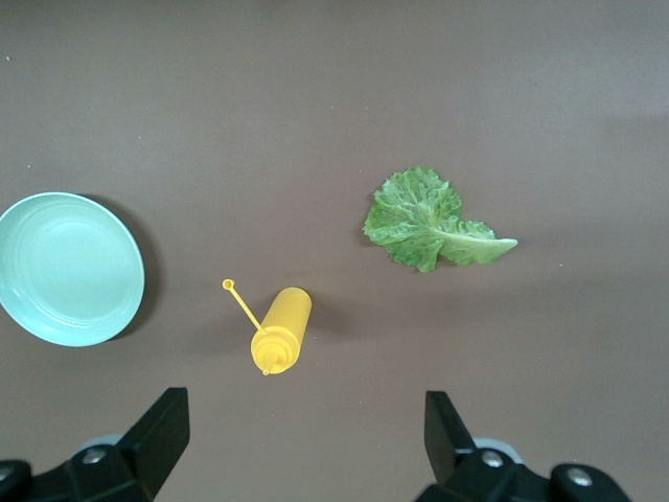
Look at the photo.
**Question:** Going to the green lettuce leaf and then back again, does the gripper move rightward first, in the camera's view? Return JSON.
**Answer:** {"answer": "yes"}

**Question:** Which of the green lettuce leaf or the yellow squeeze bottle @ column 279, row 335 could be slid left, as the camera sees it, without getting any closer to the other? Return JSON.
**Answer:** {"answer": "the yellow squeeze bottle"}

